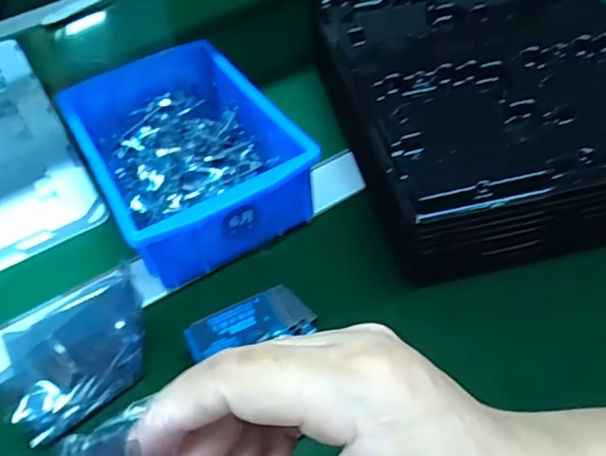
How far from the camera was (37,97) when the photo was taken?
53.8 cm

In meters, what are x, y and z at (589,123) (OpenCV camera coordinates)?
(0.179, -0.065, 0.353)

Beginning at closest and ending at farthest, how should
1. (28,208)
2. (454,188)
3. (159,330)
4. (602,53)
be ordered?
(454,188)
(159,330)
(602,53)
(28,208)

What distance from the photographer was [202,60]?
490 mm

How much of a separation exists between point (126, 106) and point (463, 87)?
269 mm

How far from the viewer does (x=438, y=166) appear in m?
0.341

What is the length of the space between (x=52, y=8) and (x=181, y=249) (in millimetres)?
473

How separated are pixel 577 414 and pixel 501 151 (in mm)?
190

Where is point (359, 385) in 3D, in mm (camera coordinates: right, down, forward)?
(14, 40, 145)

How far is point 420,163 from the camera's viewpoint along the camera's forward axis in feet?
1.138

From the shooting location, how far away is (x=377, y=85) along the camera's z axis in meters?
0.400

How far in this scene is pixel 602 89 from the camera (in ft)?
1.268

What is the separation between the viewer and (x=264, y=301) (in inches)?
13.31

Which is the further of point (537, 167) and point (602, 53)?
point (602, 53)

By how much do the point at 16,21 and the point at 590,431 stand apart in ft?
2.370

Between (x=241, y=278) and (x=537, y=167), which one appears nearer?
(x=537, y=167)

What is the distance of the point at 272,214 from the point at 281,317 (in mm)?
82

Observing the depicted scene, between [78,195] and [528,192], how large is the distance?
0.334 metres

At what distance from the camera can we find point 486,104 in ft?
1.259

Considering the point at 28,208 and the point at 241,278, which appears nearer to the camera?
the point at 241,278

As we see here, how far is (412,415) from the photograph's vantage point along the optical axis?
0.145 metres

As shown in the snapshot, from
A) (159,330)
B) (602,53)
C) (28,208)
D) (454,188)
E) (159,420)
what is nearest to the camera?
(159,420)

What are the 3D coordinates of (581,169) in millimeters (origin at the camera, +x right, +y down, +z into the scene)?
(162, -34, 331)
